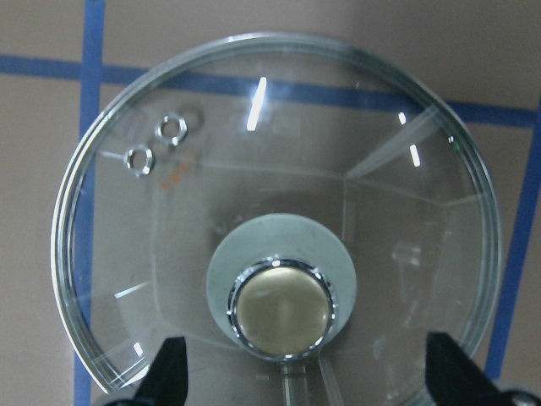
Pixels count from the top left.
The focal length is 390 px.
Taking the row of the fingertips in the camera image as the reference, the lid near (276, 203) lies above it.
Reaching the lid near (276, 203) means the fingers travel 10 mm left, 52 mm up and 59 mm forward.
